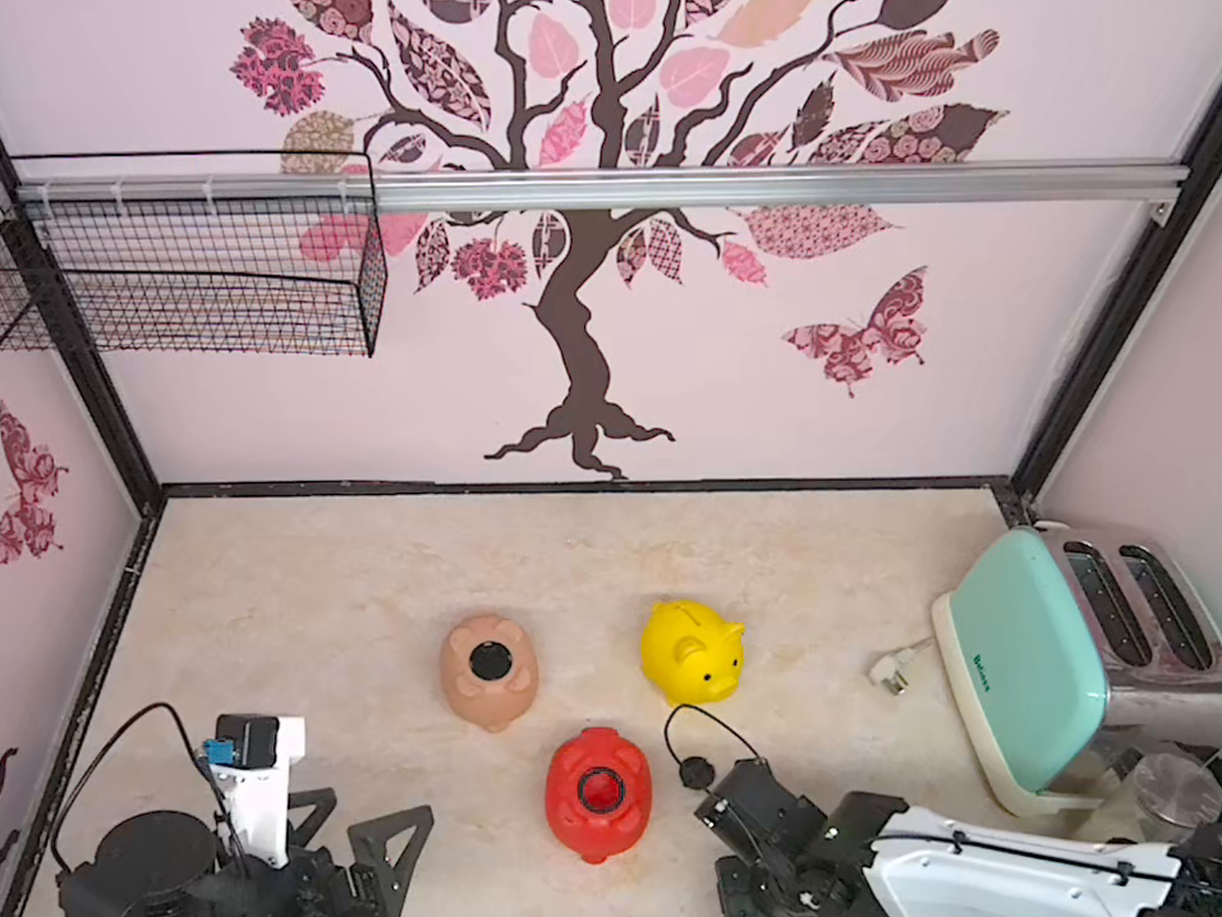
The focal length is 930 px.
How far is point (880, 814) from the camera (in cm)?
63.4
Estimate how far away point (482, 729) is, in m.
0.985
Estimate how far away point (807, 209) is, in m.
1.002
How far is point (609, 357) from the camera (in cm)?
115.6
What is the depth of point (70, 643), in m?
1.093
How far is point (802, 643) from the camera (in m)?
1.078
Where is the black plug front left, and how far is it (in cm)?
(490, 660), 95.1 cm
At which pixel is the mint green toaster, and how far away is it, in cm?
(1075, 658), 85.1 cm
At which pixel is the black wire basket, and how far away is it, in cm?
(279, 282), 82.7 cm
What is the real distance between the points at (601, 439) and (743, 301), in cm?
25.8
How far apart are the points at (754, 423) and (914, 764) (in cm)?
48.3
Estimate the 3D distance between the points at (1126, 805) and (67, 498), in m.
1.132
